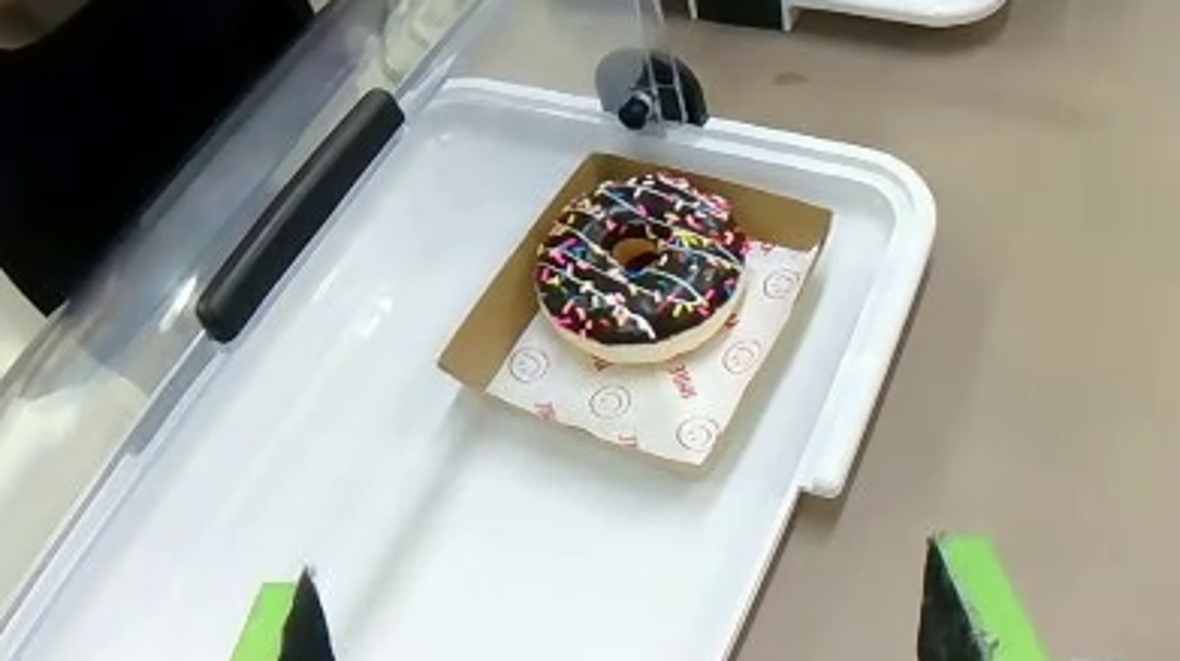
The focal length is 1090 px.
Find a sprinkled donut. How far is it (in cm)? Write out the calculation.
Pixel: (638, 279)
Endpoints: (538, 267), (743, 267)
Apparent span = 743 − 538 = 205 px
Physical span ≈ 9.1 cm
Distance = focal length × physical span / apparent span = 1090 × 9.1 / 205 = 48.4 cm
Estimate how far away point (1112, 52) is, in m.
0.56
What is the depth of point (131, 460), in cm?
27.9
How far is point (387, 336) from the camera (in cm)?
51.8
